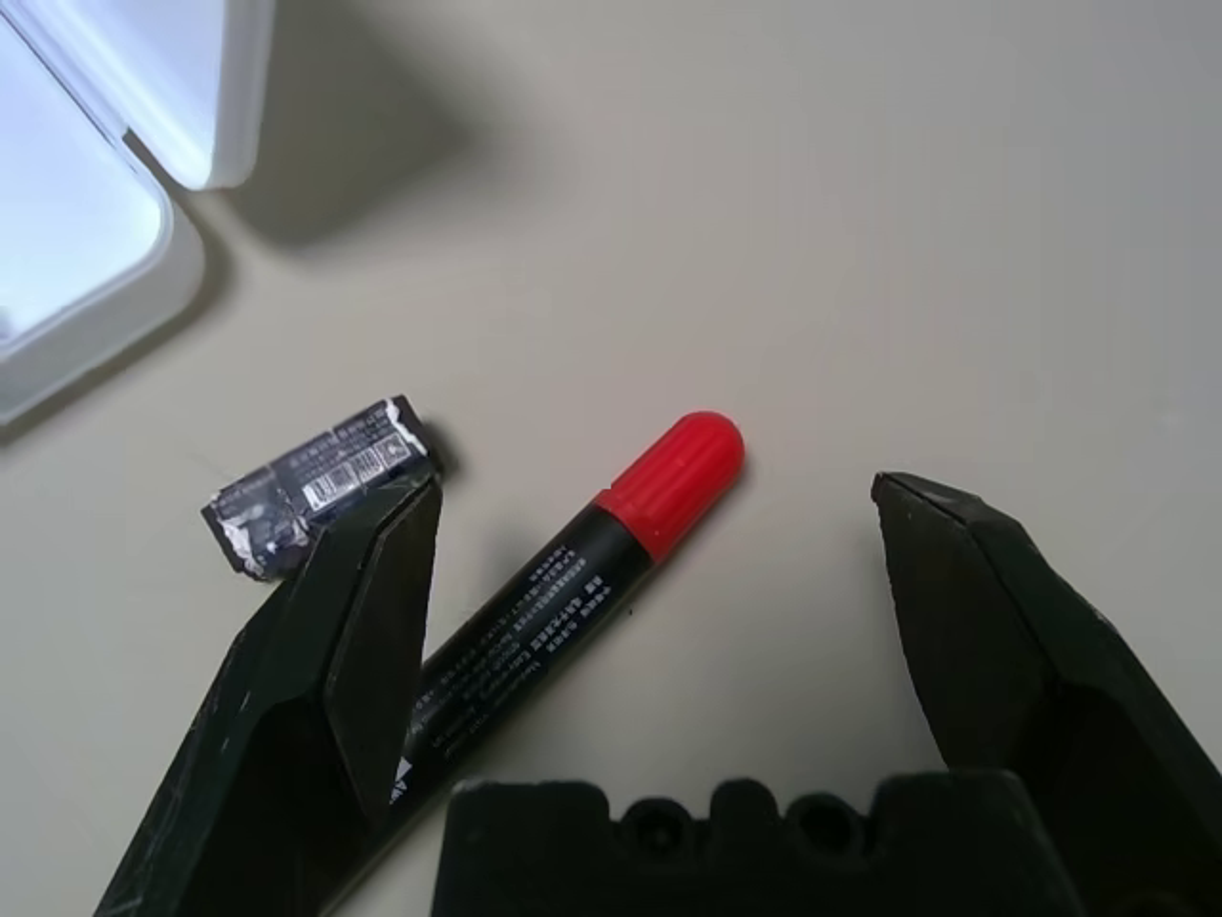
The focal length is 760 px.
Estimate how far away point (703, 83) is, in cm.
19.0
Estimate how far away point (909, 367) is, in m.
0.17
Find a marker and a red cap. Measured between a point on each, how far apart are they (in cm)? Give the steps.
Marker: pixel (579, 581), depth ≈ 13.7 cm
Red cap: pixel (659, 497), depth ≈ 14.5 cm
Offset across the image ≈ 2.1 cm
Depth offset = 14.5 - 13.7 = 0.8 cm
Distance = √(offset across the image² + depth offset²) = √(2.1² + 0.8²) = 2.2 cm
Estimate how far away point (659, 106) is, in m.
0.19
